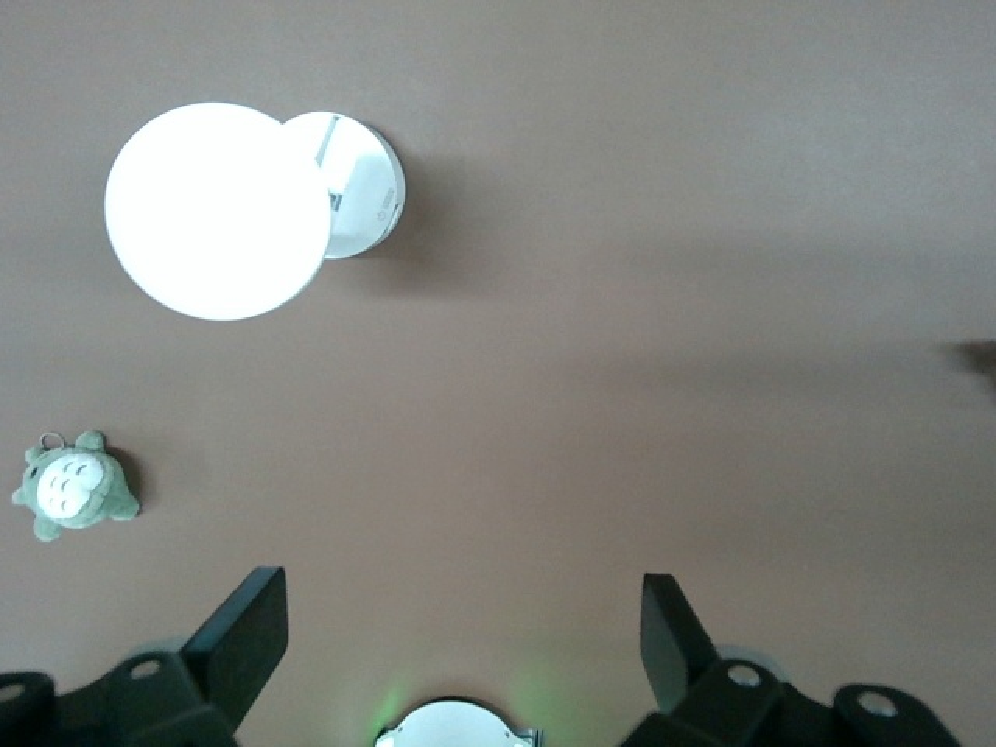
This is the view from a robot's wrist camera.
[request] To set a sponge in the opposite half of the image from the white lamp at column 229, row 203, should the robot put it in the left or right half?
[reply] right
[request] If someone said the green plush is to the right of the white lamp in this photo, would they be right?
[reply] no
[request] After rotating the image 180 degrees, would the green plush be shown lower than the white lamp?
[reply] no
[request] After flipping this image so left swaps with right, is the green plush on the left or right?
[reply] right
